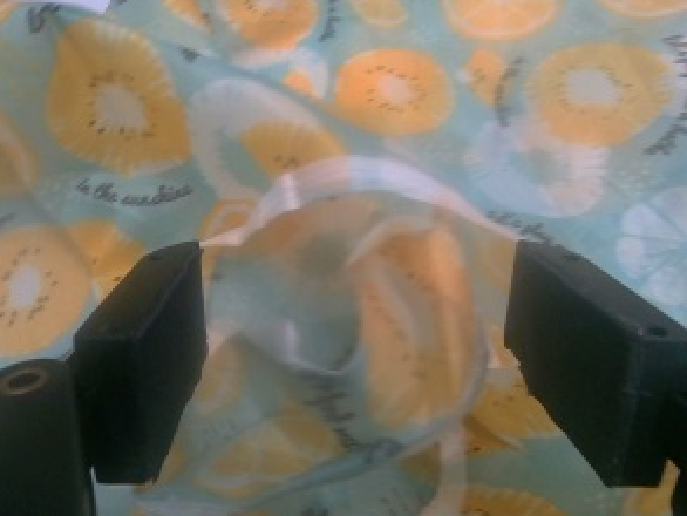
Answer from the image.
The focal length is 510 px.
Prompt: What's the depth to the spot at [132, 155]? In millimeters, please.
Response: 177 millimeters

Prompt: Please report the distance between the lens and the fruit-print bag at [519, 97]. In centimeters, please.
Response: 19.7 centimeters

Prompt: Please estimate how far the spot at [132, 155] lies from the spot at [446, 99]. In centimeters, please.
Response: 12.0 centimeters

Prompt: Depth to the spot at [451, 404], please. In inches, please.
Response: 4.8 inches

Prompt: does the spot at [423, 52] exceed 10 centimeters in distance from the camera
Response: yes

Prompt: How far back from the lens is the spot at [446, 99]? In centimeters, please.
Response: 19.9 centimeters

